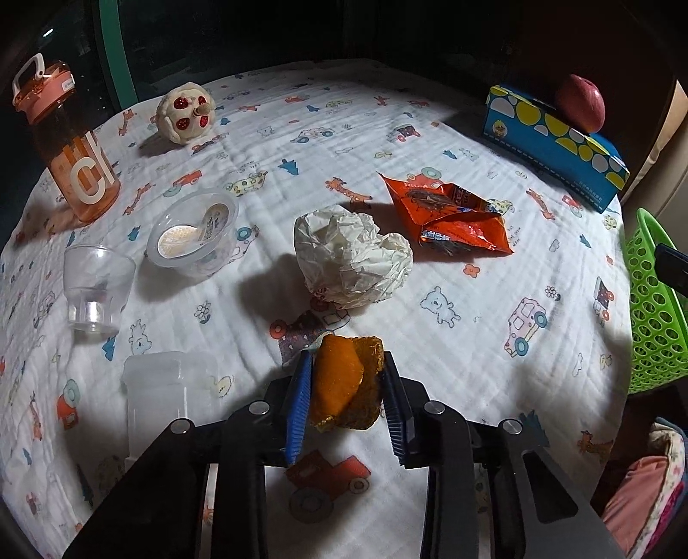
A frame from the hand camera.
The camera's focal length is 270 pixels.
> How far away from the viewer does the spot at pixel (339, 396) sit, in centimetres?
10.6 centimetres.
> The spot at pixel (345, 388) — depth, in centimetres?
10.8 centimetres.
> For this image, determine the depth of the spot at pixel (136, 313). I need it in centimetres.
14.7 centimetres.
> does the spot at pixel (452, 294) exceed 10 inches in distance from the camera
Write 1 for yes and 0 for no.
0
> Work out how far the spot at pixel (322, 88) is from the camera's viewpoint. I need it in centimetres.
37.2 centimetres.
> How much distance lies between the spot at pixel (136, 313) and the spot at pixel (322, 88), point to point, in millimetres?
456 millimetres.
